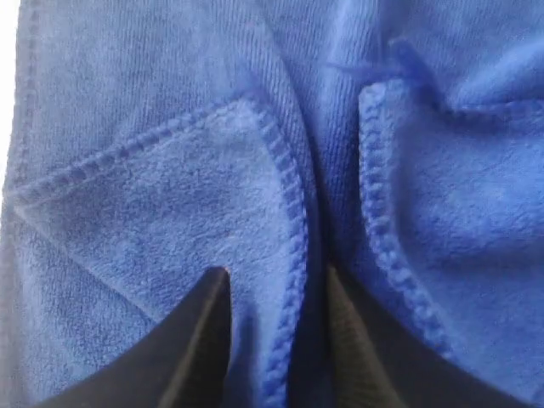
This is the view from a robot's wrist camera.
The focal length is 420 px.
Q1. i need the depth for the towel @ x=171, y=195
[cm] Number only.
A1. 11.9

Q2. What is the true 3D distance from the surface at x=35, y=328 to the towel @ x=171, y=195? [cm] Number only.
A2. 5.9

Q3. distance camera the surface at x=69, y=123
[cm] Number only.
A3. 12.6

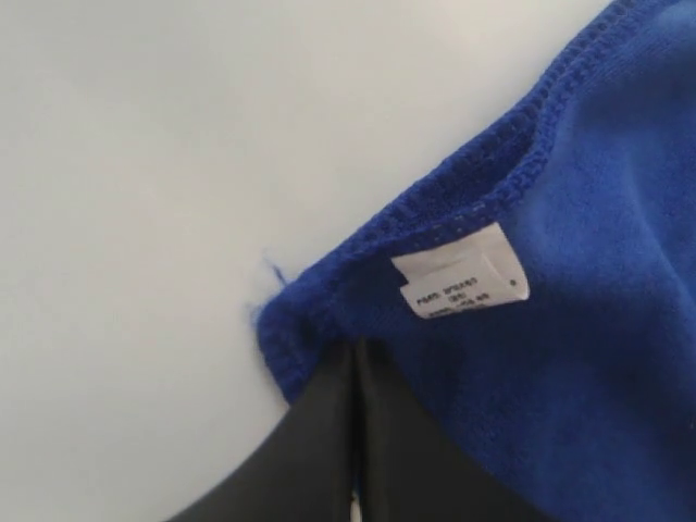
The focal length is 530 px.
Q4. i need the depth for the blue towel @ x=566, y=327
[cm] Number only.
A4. 13.5

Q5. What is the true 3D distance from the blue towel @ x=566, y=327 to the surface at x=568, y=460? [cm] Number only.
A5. 3.2

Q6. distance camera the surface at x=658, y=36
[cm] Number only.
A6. 15.1

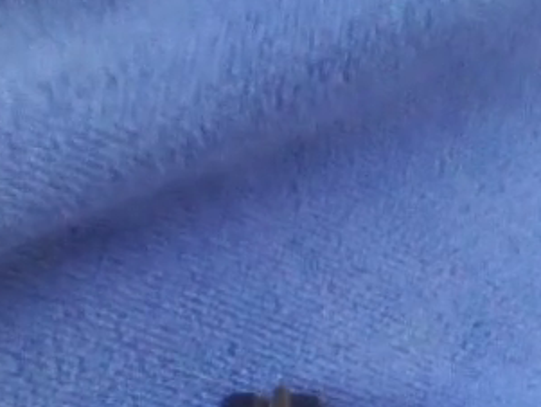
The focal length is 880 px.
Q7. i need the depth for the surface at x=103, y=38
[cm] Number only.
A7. 12.6

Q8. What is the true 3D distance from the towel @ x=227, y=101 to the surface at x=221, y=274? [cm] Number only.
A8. 2.5

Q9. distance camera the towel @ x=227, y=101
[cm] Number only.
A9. 12.7

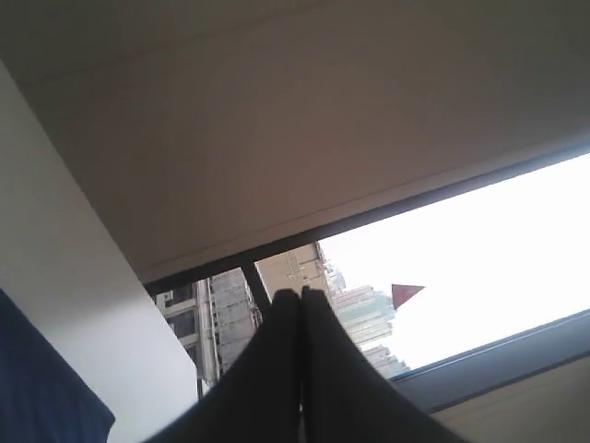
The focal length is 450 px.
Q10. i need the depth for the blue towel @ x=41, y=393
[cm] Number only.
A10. 45.0

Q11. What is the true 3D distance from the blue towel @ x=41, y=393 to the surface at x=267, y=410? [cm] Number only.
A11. 48.1

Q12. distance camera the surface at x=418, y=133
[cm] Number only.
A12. 108.3

